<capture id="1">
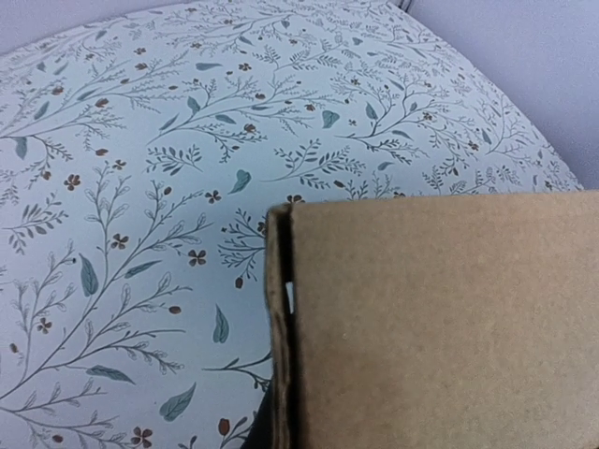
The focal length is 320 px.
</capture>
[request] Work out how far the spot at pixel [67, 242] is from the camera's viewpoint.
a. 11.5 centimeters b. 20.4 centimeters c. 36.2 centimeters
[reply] b
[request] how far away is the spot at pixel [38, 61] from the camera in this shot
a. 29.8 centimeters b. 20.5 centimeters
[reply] a
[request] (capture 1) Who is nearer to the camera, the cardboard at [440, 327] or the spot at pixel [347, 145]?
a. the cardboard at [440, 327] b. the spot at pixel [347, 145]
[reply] a
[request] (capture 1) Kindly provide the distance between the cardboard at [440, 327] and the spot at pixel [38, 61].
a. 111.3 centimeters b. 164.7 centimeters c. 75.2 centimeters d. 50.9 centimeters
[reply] d
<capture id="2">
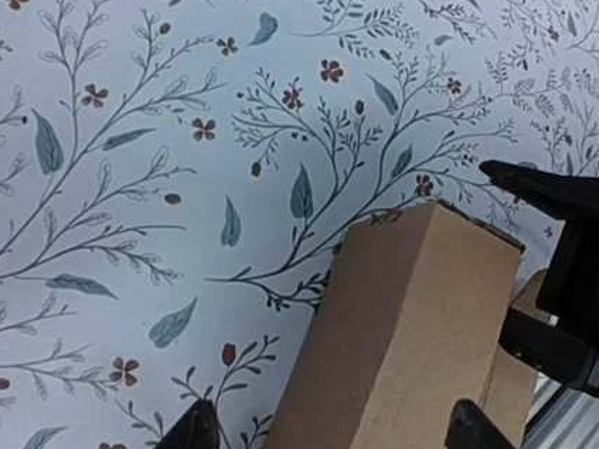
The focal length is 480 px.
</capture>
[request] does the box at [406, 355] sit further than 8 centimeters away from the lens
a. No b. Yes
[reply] b
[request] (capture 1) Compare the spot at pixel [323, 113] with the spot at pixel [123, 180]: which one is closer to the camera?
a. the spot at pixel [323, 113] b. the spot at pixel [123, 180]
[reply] b
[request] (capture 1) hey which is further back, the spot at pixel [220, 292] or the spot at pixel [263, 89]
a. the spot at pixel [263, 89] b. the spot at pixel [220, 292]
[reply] a
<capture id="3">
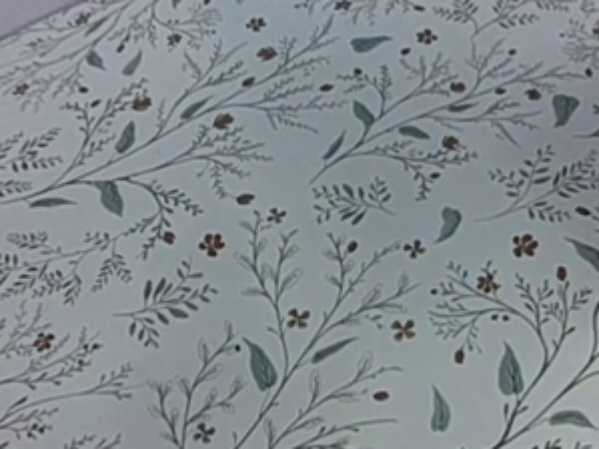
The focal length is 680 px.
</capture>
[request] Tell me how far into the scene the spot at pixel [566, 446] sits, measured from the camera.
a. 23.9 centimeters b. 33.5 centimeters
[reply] b
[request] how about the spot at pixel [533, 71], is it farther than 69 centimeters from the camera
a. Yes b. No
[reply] b
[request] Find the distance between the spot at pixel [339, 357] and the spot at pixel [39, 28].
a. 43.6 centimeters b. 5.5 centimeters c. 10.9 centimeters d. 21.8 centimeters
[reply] a
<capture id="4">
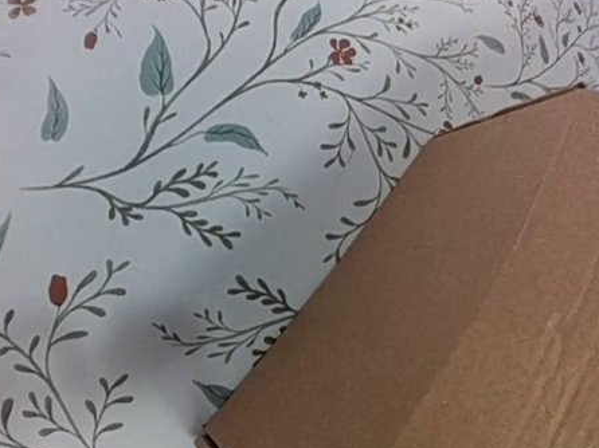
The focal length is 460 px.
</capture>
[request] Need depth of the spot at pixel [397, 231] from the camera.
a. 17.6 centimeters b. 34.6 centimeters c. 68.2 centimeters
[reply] a
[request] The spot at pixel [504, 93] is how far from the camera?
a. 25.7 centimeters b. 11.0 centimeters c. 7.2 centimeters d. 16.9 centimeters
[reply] a
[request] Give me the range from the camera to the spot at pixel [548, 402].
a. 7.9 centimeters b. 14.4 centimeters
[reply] a
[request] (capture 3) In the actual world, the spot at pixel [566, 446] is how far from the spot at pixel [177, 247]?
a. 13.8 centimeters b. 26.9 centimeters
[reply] b
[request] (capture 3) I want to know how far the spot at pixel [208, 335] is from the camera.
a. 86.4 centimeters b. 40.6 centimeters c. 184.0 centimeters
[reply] b
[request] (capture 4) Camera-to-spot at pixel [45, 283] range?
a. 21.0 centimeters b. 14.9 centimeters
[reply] b
